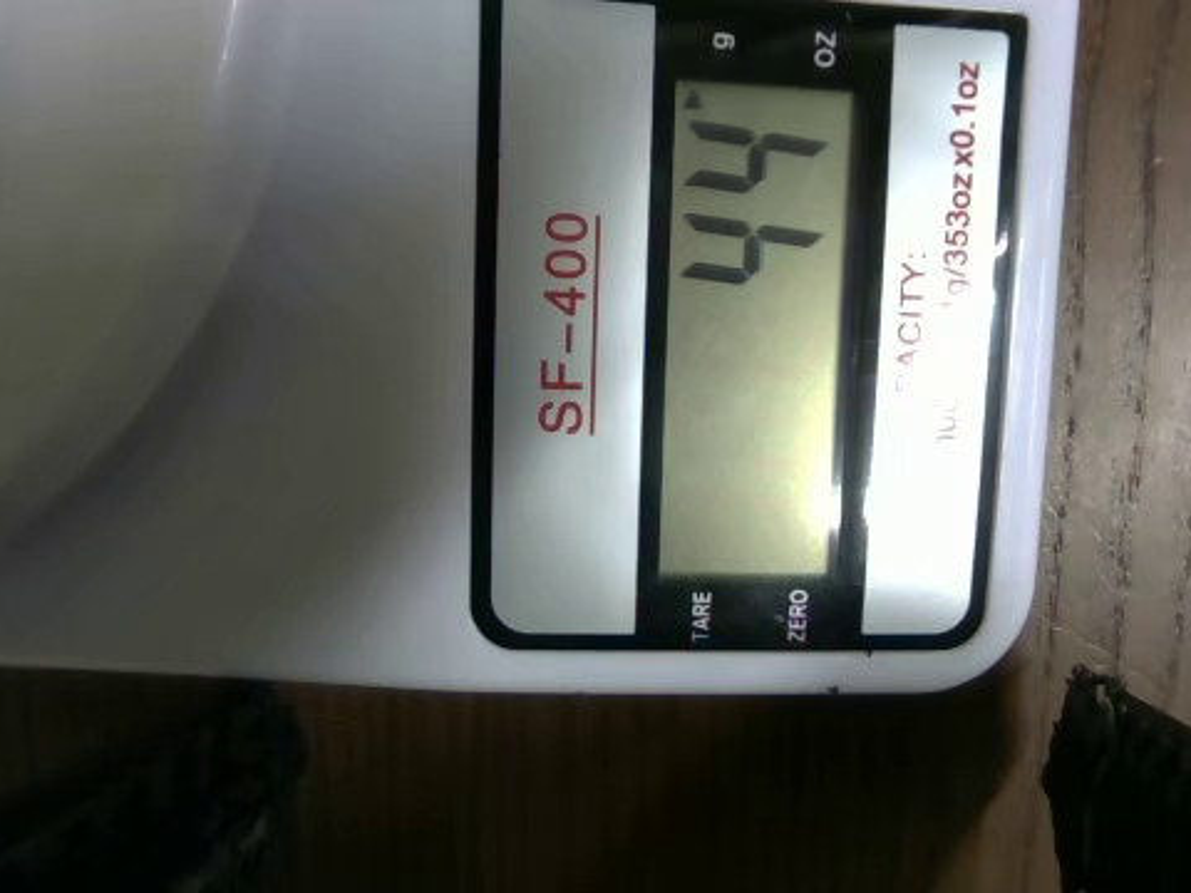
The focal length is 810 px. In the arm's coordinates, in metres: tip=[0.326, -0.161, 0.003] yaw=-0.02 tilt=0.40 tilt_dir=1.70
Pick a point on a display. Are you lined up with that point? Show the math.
Display: at (765, 323)
Where the gripper would land: (675, 703)
Gap right in the image ≈ 0.010 m
Gap up in the image ≈ 0.047 m
Image right, in the arm's axes = (cos(yaw), sin(yaw)) = (cos(-0.02), sin(-0.02)) = (1.000, -0.020)
Image up, in the arm's axes = (-sin(yaw), cos(yaw)) = (0.020, 1.000)
Move = gap right × image right + gap up × image up = 0.010 × (1.000, -0.020) + 0.047 × (0.020, 1.000) = (0.011, 0.047) m
Goal = tip + move = (0.326, -0.161) + (0.011, 0.047) = (0.337, -0.114) m
Distance to move = √(0.011² + 0.047²) = 0.048 m
Lined up (within 0.02 m)? 0.048 ≥ 0.02, so no
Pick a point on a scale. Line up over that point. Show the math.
Scale: at (353, 348)
Where the gripper would land: (675, 703)
Gap right in the image ≈ -0.034 m
Gap up in the image ≈ 0.044 m
Image right, in the arm's axes = (cos(yaw), sin(yaw)) = (cos(-0.02), sin(-0.02)) = (1.000, -0.020)
Image up, in the arm's axes = (-sin(yaw), cos(yaw)) = (0.020, 1.000)
Move = gap right × image right + gap up × image up = -0.034 × (1.000, -0.020) + 0.044 × (0.020, 1.000) = (-0.033, 0.045) m
Goal = tip + move = (0.326, -0.161) + (-0.033, 0.045) = (0.293, -0.116) m
Distance to move = √((-0.033)² + 0.045²) = 0.056 m
Already lined up (within 0.02 m)? 0.056 ≥ 0.02, so no
